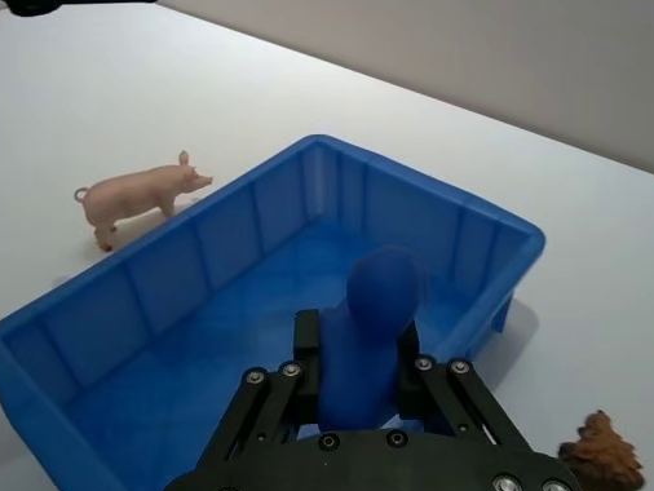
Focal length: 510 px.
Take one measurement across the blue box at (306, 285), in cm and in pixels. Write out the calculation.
Physical size ~ 25.8 cm
Endpoints: (11, 422), (486, 202)
Size in pixels = sqrt((486 - 11)**2 + (422 - 202)**2) = 523 px
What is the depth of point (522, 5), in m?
0.466
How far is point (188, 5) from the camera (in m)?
0.772
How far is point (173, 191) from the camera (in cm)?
38.4
